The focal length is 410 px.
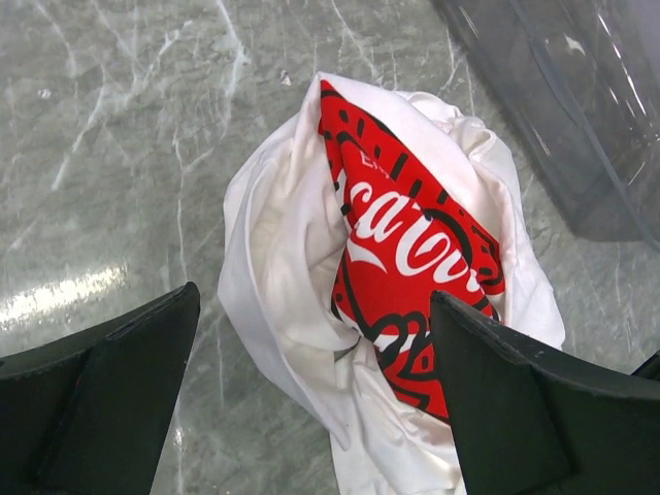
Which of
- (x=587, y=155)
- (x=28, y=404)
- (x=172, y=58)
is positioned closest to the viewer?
(x=28, y=404)

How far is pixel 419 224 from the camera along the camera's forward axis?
0.266 meters

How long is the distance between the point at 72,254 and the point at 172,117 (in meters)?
0.121

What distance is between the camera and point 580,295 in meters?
0.461

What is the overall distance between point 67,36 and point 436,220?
0.297m

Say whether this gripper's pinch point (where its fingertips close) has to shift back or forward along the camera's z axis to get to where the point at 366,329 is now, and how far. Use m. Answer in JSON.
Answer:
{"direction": "forward", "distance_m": 0.116}

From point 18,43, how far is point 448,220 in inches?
12.68

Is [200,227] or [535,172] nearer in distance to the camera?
[200,227]

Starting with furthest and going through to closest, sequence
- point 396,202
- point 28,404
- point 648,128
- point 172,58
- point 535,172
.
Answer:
point 648,128
point 535,172
point 172,58
point 396,202
point 28,404

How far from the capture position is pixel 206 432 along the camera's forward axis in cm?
27.9

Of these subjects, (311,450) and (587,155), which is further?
(587,155)

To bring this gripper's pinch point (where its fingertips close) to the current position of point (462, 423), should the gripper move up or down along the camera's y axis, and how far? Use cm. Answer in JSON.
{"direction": "down", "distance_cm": 3.1}

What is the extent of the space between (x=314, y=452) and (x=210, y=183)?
220 millimetres

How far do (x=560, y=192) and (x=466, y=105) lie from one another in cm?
15.9

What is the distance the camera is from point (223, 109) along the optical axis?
1.047 feet

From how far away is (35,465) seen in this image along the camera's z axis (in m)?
0.070

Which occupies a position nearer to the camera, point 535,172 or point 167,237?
point 167,237

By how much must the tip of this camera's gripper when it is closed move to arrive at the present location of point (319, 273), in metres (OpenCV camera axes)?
(-0.001, 0.000, 0.158)

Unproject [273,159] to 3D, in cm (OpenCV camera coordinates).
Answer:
(-3.7, -6.2, 27.6)

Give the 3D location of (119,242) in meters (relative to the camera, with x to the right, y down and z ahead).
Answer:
(-0.143, -0.005, 0.274)

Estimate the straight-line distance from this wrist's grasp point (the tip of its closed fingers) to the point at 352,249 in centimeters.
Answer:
11.1

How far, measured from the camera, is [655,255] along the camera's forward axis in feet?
1.760

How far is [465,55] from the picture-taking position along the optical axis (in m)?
0.442

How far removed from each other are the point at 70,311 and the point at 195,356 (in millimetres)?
84

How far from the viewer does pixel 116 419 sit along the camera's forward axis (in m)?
0.094

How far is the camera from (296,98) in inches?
13.70

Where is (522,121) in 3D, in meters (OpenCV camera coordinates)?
(0.225, -0.150, 0.465)
